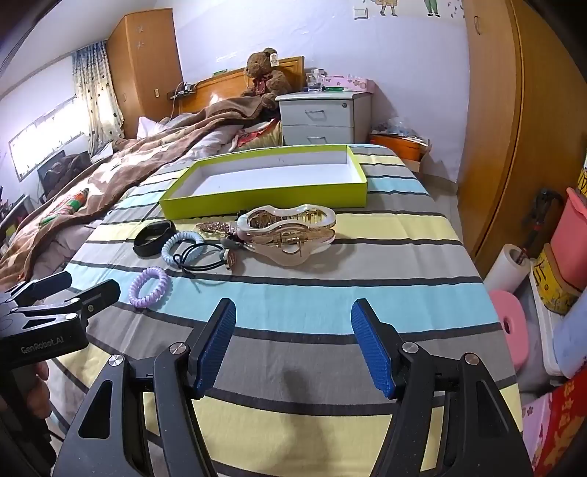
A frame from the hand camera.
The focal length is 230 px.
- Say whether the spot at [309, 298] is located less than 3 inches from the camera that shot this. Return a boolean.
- False
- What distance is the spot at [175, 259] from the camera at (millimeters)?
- 217 millimeters
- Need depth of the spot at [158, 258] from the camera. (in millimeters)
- 234 millimeters
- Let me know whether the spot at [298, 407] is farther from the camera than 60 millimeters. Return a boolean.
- True
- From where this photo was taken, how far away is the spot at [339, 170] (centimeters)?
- 34.8 centimeters
